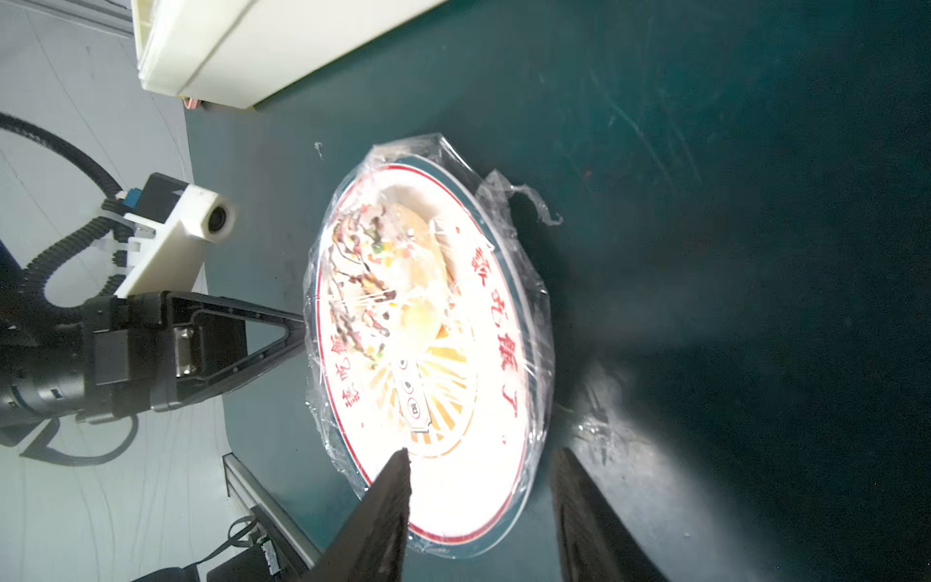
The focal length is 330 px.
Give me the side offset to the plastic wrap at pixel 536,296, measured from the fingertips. 1.9 centimetres to the right, roughly.
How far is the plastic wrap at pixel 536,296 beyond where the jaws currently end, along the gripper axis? 4.1 centimetres in the pointing direction.
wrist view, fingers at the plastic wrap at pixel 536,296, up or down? Head up to aim at the plastic wrap at pixel 536,296.
